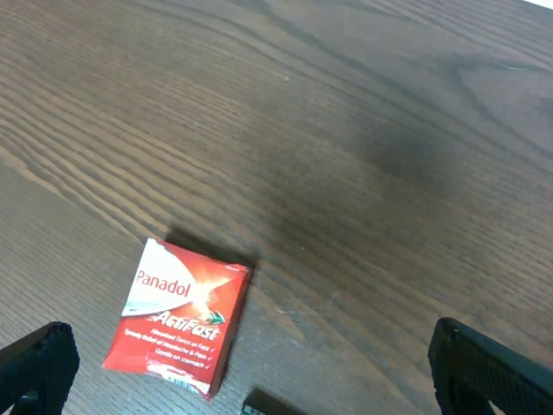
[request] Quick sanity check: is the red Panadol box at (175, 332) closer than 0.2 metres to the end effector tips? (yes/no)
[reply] Yes
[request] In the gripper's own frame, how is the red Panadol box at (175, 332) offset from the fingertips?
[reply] Left: 0.041 metres; down: 0.096 metres; forward: 0.100 metres
